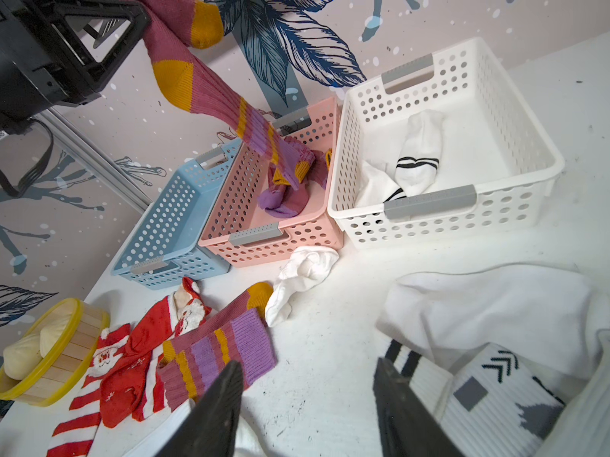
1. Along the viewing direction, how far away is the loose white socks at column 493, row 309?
22.9 cm.
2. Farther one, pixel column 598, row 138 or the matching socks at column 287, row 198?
The matching socks at column 287, row 198.
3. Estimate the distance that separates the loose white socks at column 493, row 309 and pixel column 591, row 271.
8.7 cm.
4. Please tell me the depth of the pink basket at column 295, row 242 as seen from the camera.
35.9 cm.
